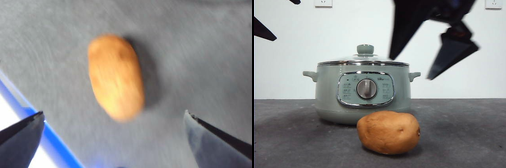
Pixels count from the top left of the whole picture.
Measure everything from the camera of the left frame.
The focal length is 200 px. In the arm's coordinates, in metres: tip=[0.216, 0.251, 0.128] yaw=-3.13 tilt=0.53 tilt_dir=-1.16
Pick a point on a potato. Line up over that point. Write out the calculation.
Potato: pixel (116, 76)
Going straight down, the gripper lands at: (134, 111)
Offset right in the image ≈ -0.018 m
Offset up in the image ≈ 0.036 m
Image right, in the arm's axes = (cos(yaw), sin(yaw)) = (cos(-3.13), sin(-3.13)) = (-1.000, -0.012)
Image up, in the arm's axes = (-sin(yaw), cos(yaw)) = (0.012, -1.000)
Move = offset right × image right + offset up × image up = -0.018 × (-1.000, -0.012) + 0.036 × (0.012, -1.000) = (0.018, -0.036) m
Target = tip + move = (0.216, 0.251) + (0.018, -0.036) = (0.234, 0.215) m
Length of the move = √(0.018² + (-0.036)²) = 0.040 m
Lined up to begin with (within 0.02 m)? 0.040 ≥ 0.02, so no
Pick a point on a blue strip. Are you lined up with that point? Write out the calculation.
Blue strip: pixel (55, 142)
Going straight down, the gripper lands at: (134, 111)
Offset right in the image ≈ -0.114 m
Offset up in the image ≈ -0.045 m
Image right, in the arm's axes = (cos(yaw), sin(yaw)) = (cos(-3.13), sin(-3.13)) = (-1.000, -0.012)
Image up, in the arm's axes = (-sin(yaw), cos(yaw)) = (0.012, -1.000)
Move = offset right × image right + offset up × image up = -0.114 × (-1.000, -0.012) + (-0.045) × (0.012, -1.000) = (0.113, 0.046) m
Target = tip + move = (0.216, 0.251) + (0.113, 0.046) = (0.329, 0.297) m
Length of the move = √(0.113² + 0.046²) = 0.122 m
Lined up (within 0.02 m)? 0.122 ≥ 0.02, so no
